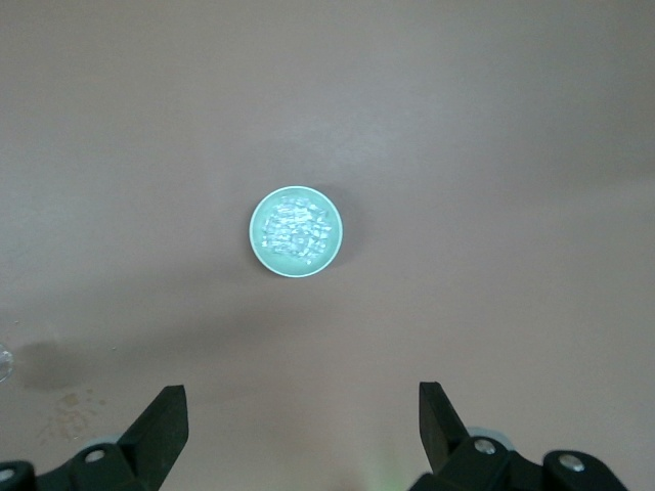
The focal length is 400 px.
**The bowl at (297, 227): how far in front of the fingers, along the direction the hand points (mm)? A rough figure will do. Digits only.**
442

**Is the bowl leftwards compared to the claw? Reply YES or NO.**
YES.

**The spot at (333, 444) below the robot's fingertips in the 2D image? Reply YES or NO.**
YES.

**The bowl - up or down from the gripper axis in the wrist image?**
up

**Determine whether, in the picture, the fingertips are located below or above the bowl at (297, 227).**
Below.

